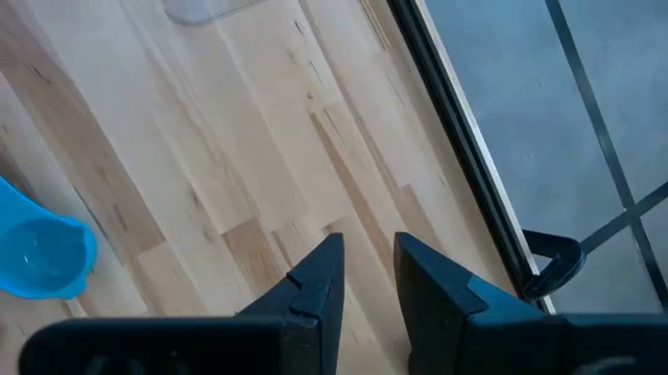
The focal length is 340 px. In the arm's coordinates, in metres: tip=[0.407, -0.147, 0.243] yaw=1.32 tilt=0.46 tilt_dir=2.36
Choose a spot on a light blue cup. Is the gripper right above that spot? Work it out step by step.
Light blue cup: at (47, 241)
Where the gripper would land: (293, 214)
Gap right in the picture ≈ -0.205 m
Gap up in the picture ≈ -0.019 m
Picture right, in the arm's axes = (cos(yaw), sin(yaw)) = (cos(1.32), sin(1.32)) = (0.248, 0.969)
Picture up, in the arm's axes = (-sin(yaw), cos(yaw)) = (-0.969, 0.248)
Move = gap right × picture right + gap up × picture up = -0.205 × (0.248, 0.969) + (-0.019) × (-0.969, 0.248) = (-0.032, -0.203) m
Goal = tip + move = (0.407, -0.147) + (-0.032, -0.203) = (0.375, -0.350) m
Length of the move = √((-0.032)² + (-0.203)²) = 0.206 m
Lined up (within 0.02 m)? 0.206 ≥ 0.02, so no
